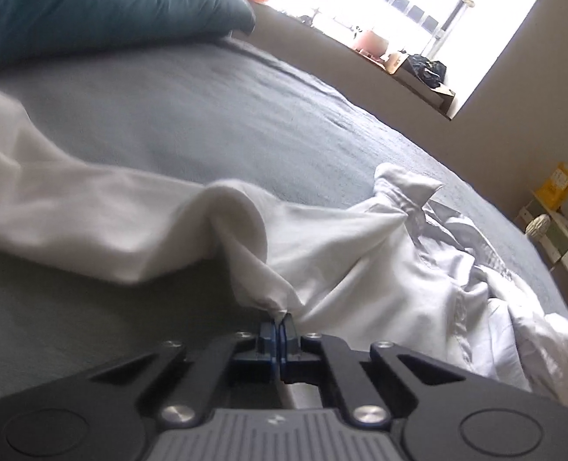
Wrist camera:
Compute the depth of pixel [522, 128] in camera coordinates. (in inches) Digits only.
53.7
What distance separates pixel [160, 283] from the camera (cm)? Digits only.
16.7
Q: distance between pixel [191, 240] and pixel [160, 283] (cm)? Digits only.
2.9
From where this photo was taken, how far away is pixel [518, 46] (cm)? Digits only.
114.3
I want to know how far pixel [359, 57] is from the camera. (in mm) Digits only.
1351
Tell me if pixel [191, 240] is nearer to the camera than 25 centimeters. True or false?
true
